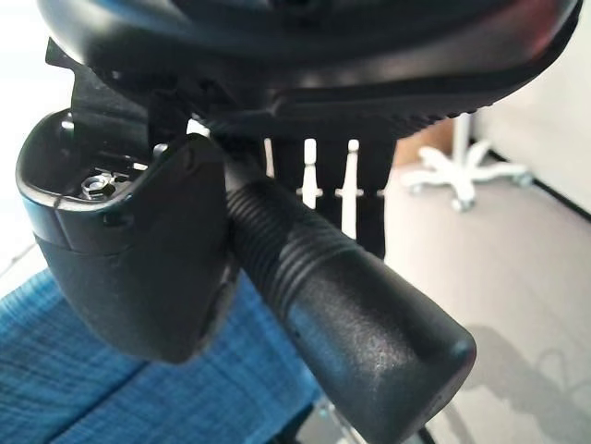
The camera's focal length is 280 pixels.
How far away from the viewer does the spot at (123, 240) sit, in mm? about 55 mm
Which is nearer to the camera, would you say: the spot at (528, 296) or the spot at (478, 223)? the spot at (528, 296)
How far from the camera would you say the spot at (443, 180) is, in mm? about 1210 mm
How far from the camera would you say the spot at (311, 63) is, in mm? about 47 mm
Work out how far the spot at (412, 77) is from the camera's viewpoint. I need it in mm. about 51 mm
